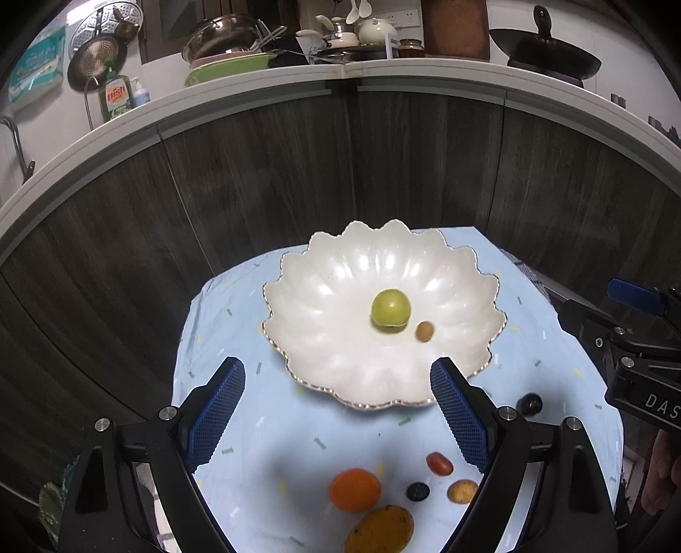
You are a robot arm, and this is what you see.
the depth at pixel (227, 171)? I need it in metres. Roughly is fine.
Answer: 0.43 m
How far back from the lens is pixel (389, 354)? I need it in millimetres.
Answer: 296 mm
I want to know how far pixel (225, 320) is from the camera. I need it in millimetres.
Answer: 358 mm
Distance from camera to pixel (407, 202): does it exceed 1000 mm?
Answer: no
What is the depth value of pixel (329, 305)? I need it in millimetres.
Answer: 358 mm
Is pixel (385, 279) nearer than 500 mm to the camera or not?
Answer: yes
